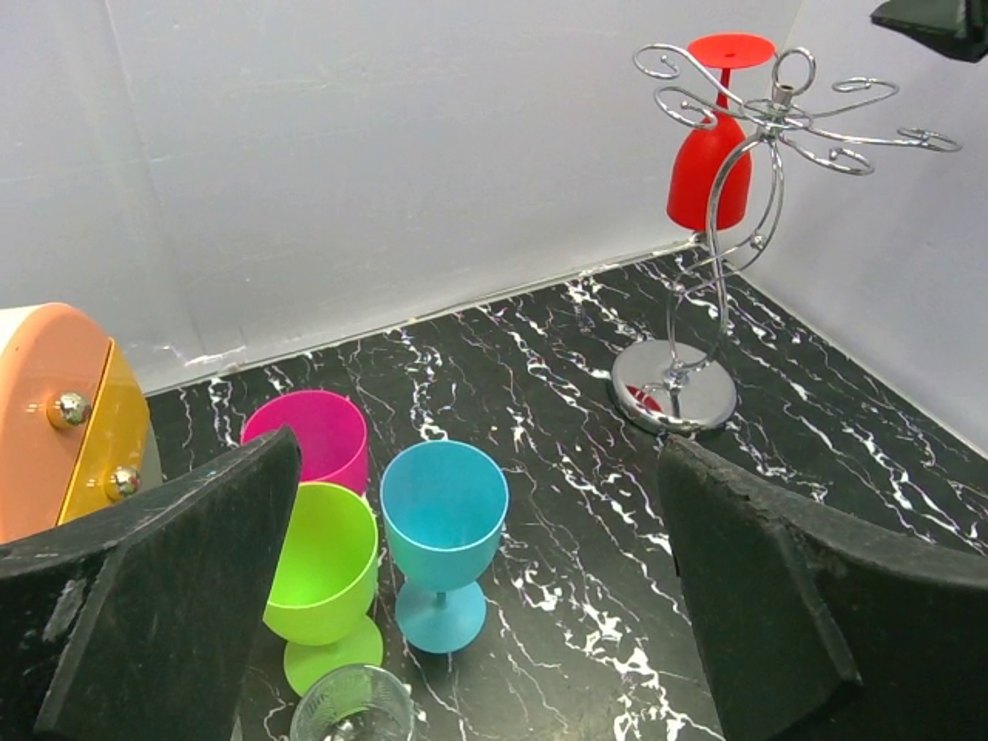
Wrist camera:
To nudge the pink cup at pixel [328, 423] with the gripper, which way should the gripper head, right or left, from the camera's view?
left
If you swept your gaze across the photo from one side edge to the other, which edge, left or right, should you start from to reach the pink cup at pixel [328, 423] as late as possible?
right
